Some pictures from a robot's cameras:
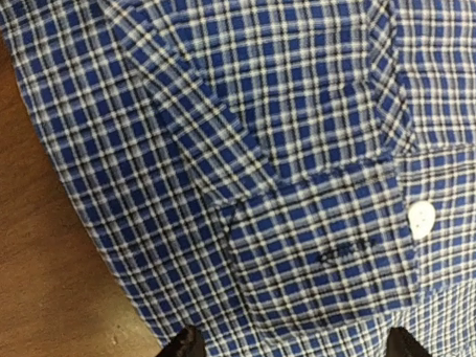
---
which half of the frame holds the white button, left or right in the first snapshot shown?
Right
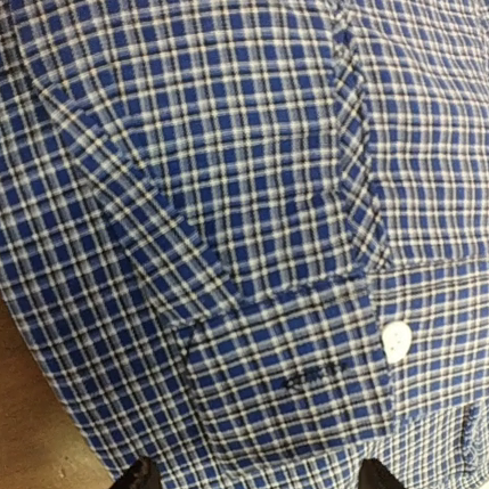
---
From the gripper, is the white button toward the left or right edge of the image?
Right
